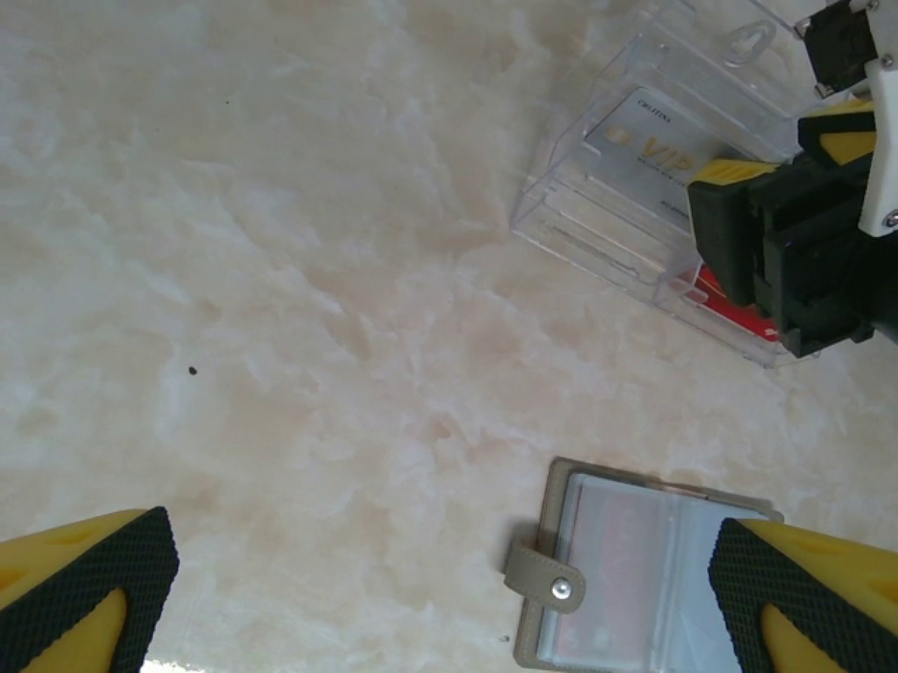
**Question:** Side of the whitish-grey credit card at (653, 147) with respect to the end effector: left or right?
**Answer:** right

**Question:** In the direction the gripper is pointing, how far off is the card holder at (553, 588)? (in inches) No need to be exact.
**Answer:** 4 inches

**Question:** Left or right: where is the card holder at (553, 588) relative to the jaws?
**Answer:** right

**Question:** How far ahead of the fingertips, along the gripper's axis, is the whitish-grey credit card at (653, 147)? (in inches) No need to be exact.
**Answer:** 8 inches

